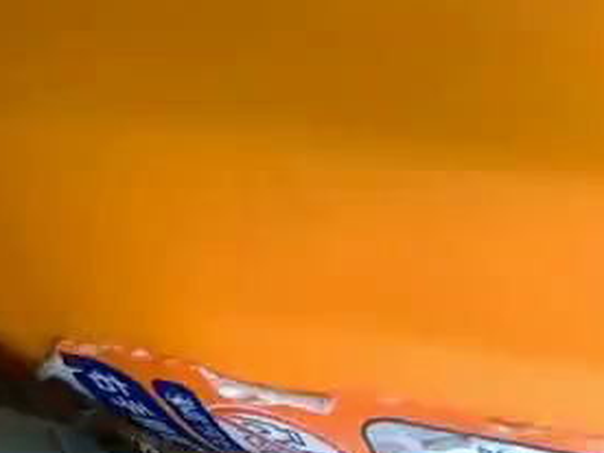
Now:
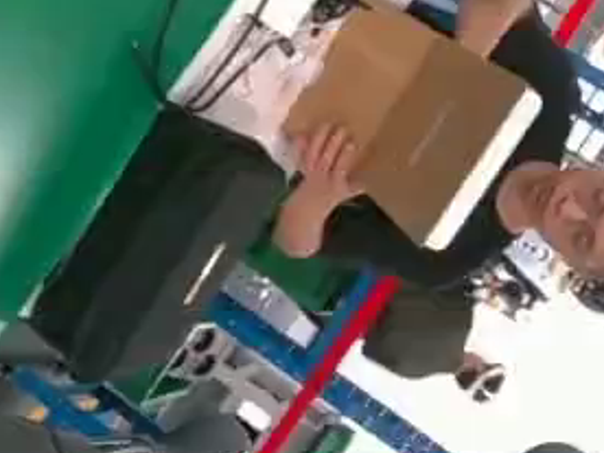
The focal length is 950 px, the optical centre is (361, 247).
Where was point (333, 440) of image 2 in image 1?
out of view
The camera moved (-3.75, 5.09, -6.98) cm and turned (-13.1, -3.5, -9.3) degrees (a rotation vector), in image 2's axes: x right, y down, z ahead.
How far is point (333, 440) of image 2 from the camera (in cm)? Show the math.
Match in image 1: out of view, so can't triangulate
Depth by eye ≈ 430.8 cm
